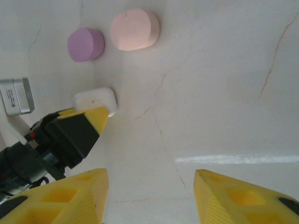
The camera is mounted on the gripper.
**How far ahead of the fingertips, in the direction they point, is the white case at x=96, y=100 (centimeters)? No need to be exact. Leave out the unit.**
16

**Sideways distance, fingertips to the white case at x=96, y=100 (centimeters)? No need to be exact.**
8 to the left

